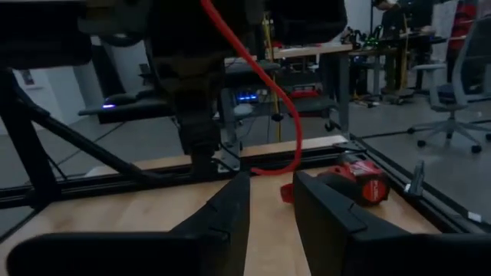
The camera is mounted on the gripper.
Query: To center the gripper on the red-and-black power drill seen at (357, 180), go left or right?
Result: Right.
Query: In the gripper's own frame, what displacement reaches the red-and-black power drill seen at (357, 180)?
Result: 0.168 m to the right, 0.151 m down and 0.262 m forward.
